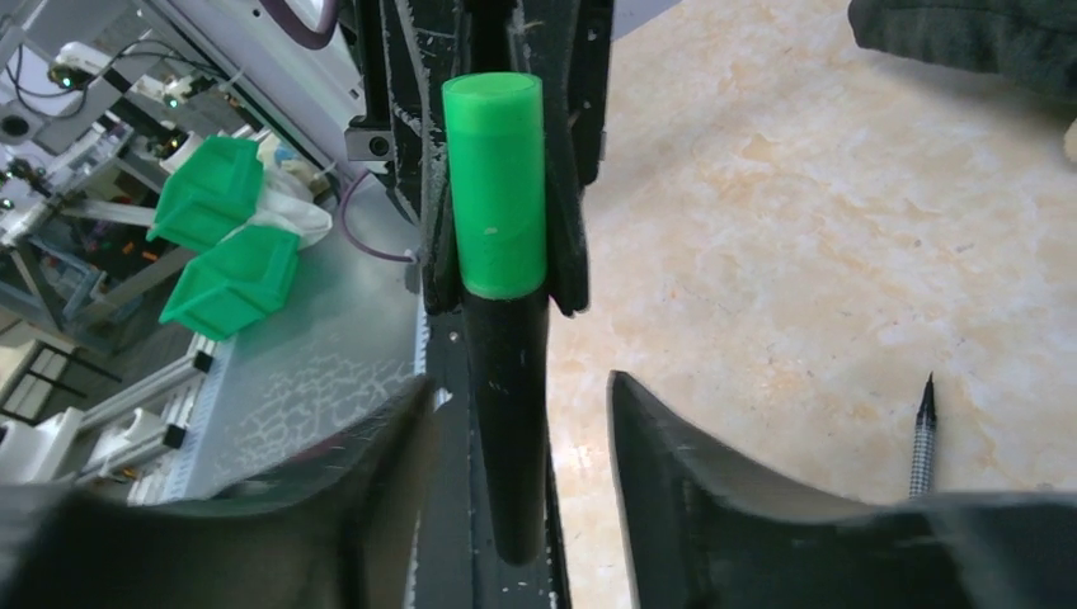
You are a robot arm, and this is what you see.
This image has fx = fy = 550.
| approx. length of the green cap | 1.4 in |
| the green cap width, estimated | 0.6 in |
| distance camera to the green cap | 3.1 in |
